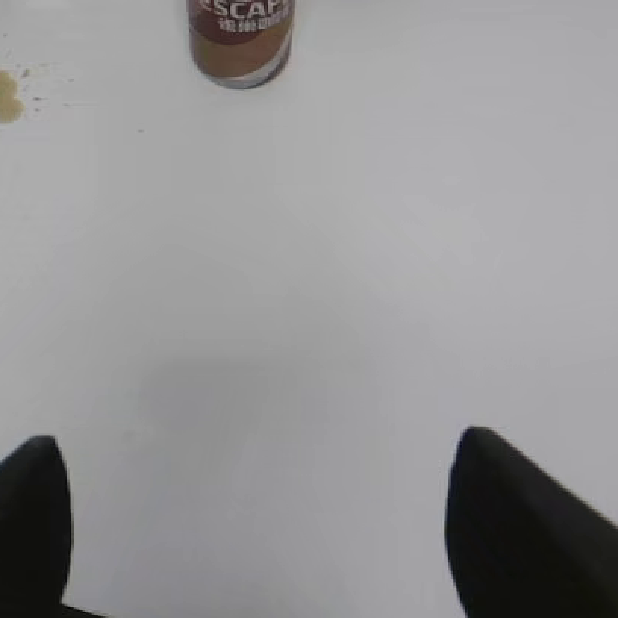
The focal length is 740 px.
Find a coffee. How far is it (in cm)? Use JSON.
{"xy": [241, 40], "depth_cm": 38.0}
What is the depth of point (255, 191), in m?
0.389
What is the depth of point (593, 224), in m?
0.388
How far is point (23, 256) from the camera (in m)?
0.369
